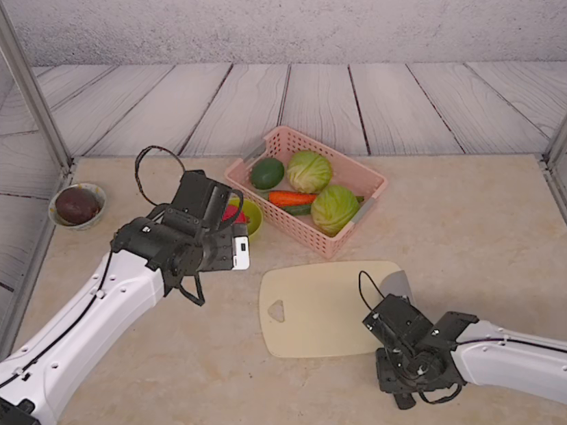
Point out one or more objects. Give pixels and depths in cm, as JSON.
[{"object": "pink perforated plastic basket", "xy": [298, 233], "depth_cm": 104.9}, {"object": "lime green bowl", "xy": [249, 209], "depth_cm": 108.1}, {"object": "patterned ceramic bowl", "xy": [81, 204], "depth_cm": 106.7}, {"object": "red pink fruit", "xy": [242, 218], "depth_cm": 104.2}, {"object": "dark green avocado", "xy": [266, 174], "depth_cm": 114.5}, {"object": "orange carrot", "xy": [278, 198], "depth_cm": 112.1}]
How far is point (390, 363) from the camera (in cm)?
80.0
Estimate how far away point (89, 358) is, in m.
0.479
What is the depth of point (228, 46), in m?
1.049
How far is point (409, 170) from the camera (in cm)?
122.4
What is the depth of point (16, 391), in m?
0.427
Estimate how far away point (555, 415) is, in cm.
85.4
